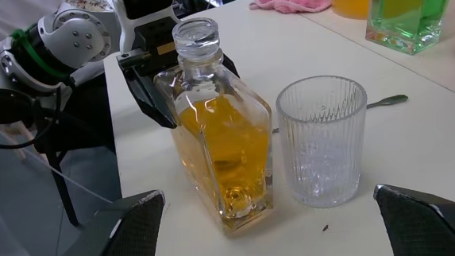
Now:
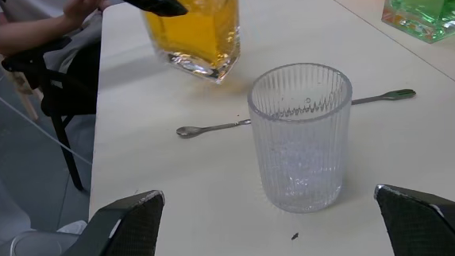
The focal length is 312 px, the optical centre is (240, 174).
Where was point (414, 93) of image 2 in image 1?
[406, 98]
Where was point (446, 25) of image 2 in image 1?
[423, 39]
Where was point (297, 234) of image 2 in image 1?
[327, 226]
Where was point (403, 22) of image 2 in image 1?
[385, 39]
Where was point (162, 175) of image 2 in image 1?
[190, 188]
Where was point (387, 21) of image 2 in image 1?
[370, 38]
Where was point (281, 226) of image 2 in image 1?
[310, 222]
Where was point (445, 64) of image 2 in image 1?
[428, 72]
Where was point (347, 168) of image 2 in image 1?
[360, 167]
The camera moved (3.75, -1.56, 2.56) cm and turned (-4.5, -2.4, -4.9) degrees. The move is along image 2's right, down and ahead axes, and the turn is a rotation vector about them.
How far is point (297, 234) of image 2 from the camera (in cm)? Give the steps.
In image 1: (327, 226)
Lens distortion: small
Corrected for the turn = (327, 226) rotated by (4.5, 2.4, 4.9) degrees = (336, 209)
Shift in x = 336 - 297 = 39 px
Pixels from centre = 336 - 240 = 96 px
Depth = (focal length * move right - pixels from centre * move ahead) / shift = (312 * 3.75 - 96 * 2.56) / 39 = (1170 - 245.76) / 39 = 924.24 / 39 = 23.7 cm
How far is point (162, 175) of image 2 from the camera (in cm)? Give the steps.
In image 1: (190, 188)
Lens distortion: small
Corrected for the turn = (190, 188) rotated by (4.5, 2.4, 4.9) degrees = (203, 160)
Shift in x = 203 - 162 = 41 px
Pixels from centre = 203 - 240 = -37 px
Depth = (focal length * move right - pixels from centre * move ahead) / shift = (312 * 3.75 - (-37) * 2.56) / 41 = (1170 - (-94.72)) / 41 = 1264.72 / 41 = 30.8 cm
